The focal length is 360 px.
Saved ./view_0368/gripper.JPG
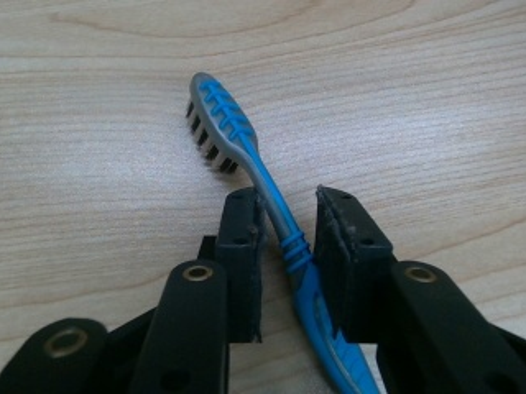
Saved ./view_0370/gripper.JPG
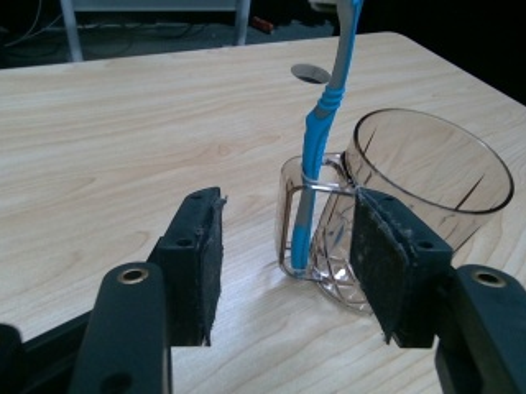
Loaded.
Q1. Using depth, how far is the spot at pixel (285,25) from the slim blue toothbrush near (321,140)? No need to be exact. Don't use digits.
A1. Two hundred thirty-eight centimetres

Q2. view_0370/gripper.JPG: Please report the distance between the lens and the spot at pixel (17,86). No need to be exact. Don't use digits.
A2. Thirty-two centimetres

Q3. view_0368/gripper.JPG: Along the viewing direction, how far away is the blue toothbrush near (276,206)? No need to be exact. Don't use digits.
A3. Nine centimetres

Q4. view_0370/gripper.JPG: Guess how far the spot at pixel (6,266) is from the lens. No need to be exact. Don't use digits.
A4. Twenty centimetres

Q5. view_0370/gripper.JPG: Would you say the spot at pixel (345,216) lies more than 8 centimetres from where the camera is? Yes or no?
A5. Yes

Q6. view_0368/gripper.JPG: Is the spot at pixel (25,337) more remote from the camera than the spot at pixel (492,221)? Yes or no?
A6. No

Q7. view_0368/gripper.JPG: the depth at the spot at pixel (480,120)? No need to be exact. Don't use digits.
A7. Thirteen centimetres

